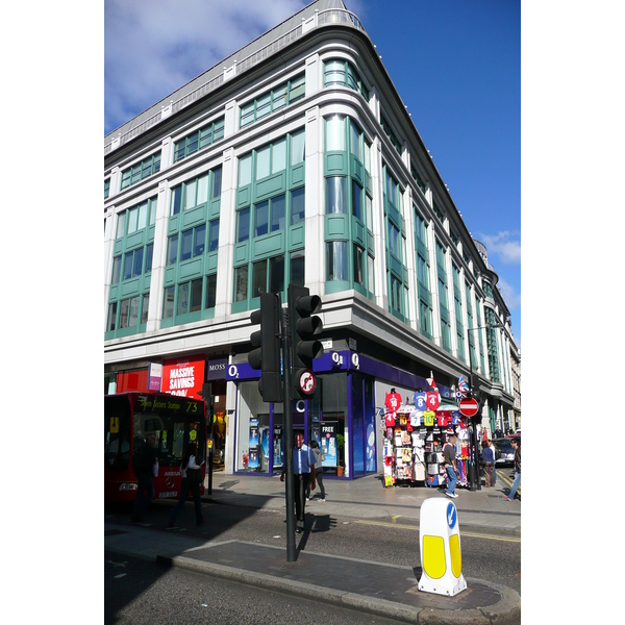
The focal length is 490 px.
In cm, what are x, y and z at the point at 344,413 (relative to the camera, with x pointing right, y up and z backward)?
(144, -455, -2231)

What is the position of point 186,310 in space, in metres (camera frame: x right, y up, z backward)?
(-7.01, 0.09, -27.55)

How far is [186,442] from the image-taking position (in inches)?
609

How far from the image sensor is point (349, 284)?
21.9 metres

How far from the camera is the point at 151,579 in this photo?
20.5 ft

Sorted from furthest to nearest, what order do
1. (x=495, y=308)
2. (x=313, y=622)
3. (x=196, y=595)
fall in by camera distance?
(x=495, y=308) → (x=196, y=595) → (x=313, y=622)

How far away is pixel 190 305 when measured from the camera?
1080 inches

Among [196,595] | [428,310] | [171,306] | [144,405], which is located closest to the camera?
[196,595]

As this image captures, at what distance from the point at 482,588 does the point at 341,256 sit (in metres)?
17.8

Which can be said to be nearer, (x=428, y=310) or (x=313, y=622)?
(x=313, y=622)

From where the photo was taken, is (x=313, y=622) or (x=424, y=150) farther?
(x=424, y=150)

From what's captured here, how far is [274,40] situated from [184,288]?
15.0 metres

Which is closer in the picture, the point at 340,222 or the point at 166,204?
the point at 340,222

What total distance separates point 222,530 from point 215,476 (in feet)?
45.7

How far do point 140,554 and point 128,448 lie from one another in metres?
6.25

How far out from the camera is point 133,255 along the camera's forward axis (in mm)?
32031

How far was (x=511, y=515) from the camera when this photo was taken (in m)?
11.2

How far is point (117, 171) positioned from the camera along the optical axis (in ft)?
115

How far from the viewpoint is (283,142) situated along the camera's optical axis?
25781 millimetres

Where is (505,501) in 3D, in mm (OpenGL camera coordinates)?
(5338, -5223, -13625)

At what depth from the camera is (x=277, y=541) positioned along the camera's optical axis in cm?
866

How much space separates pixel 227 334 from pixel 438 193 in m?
24.4

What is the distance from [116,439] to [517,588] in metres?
11.1
